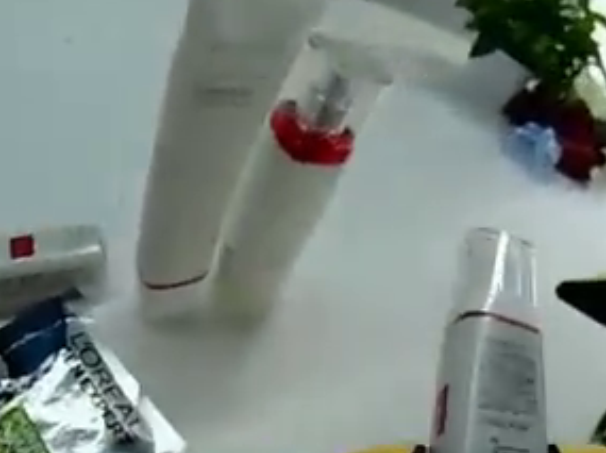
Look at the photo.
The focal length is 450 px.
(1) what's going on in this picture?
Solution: several white cosmetic-style bottles and tubes lie on a pale surface, with a shiny silver packet at the lower left and some greenery with red and pale blue bits at the upper right.
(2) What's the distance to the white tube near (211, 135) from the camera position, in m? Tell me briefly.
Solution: From where the picture was taken, the white tube near (211, 135) is about 0.183 metres away.
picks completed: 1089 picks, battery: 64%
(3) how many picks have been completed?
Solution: 1089 picks
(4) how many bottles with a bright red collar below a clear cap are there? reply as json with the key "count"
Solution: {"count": 1}
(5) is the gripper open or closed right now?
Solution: it's hard to tell, since only small bits of what may be the gripper show at the edges.
